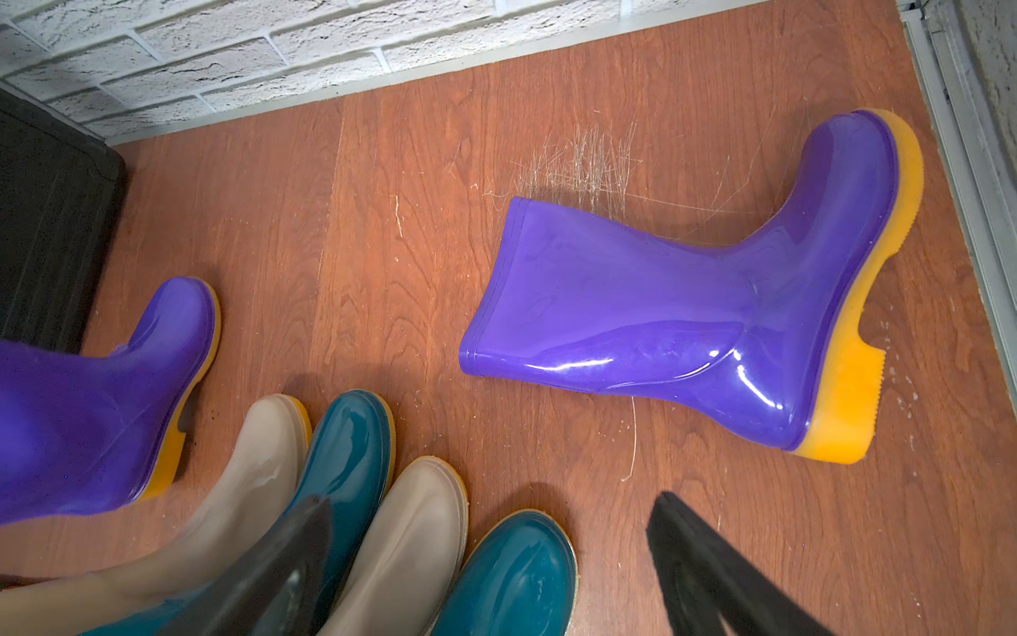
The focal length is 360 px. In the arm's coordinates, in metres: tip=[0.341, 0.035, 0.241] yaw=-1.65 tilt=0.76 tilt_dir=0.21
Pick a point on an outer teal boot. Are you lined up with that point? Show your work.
Outer teal boot: pixel (514, 592)
Spot straight below the gripper: (561, 445)
Gap right in the image ~ -0.034 m
Gap up in the image ~ -0.093 m
Image right, in the arm's axes = (cos(yaw), sin(yaw)) = (cos(-1.65), sin(-1.65)) = (-0.079, -0.997)
Image up, in the arm's axes = (-sin(yaw), cos(yaw)) = (0.997, -0.079)
Move = gap right * image right + gap up * image up = -0.034 * (-0.079, -0.997) + (-0.093) * (0.997, -0.079) = (-0.090, 0.041) m
Target = tip + move = (0.341, 0.035) + (-0.090, 0.041) = (0.251, 0.076) m
Length of the move = sqrt((-0.090)**2 + 0.041**2) = 0.099 m
Lined up (within 0.02 m)? 0.099 >= 0.02, so no
